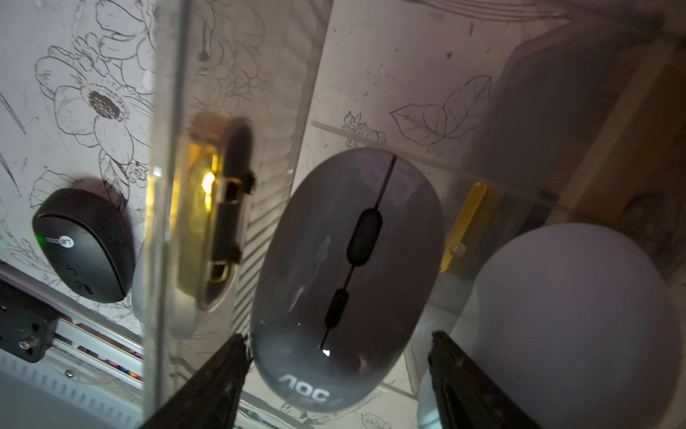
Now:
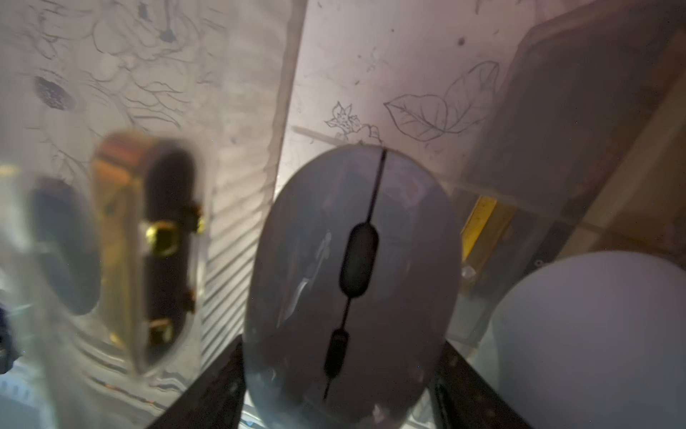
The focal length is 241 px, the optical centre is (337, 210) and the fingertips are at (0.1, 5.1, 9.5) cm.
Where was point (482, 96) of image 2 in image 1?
[477, 105]
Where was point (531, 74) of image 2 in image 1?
[520, 85]
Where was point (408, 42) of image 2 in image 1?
[411, 60]
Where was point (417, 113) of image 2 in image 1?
[420, 120]
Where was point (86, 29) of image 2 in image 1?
[132, 50]
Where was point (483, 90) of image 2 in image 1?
[478, 100]
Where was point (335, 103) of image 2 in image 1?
[347, 112]
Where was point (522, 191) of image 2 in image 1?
[509, 180]
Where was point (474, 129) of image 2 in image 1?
[470, 135]
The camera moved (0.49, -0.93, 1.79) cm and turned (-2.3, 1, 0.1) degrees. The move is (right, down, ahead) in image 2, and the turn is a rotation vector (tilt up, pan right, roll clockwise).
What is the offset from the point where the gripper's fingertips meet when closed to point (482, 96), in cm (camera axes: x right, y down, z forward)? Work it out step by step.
Same point in image 1: (477, 105)
Lens distortion: small
Corrected for the turn = (477, 105) rotated by (2.3, -1, -0.1) degrees = (474, 94)
Shift in x = 474 - 482 = -8 px, too small to triangulate
Estimated depth ≈ 14.5 cm
Right of the camera ≈ 8.8 cm
Down from the camera ≈ -6.4 cm
From the fingertips = (right, down, depth) - fingertips = (8.8, -6.4, 14.5) - (0.1, 5.1, 9.5) = (8.7, -11.5, 5.0) cm
If I closed now, would that point be between the fingertips? no
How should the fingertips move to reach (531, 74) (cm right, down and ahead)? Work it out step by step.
Same point in image 1: (520, 85)
Lens distortion: small
Corrected for the turn = (520, 85) rotated by (2.3, -1, -0.1) degrees = (517, 74)
Shift in x = 517 - 531 = -14 px
Pixels from centre = 517 - 337 = 180 px
Depth = (focal length · move right - pixels from centre · move ahead) / shift = (241 · 0.49 - 180 · 1.79) / (-14) = (118.09 - 322.2) / (-14) = -204.11 / (-14) = 14.6 cm
Right of the camera ≈ 11.8 cm
Down from the camera ≈ -7.7 cm
From the fingertips = (right, down, depth) - fingertips = (11.8, -7.7, 14.6) - (0.1, 5.1, 9.5) = (11.7, -12.8, 5.1) cm
If I closed now, would that point be between the fingertips? no
